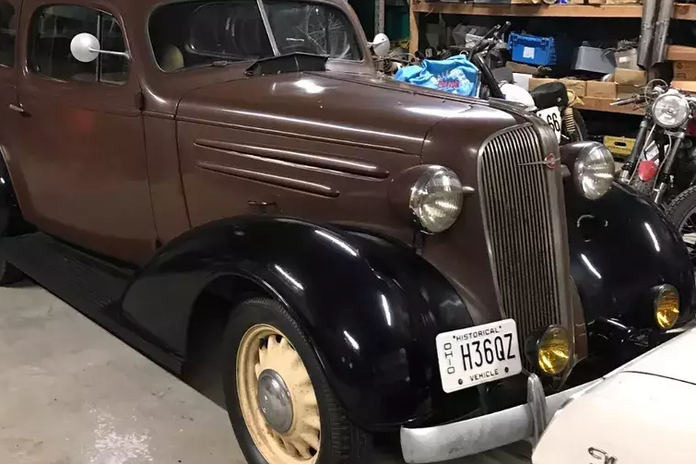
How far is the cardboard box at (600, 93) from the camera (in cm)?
596.1
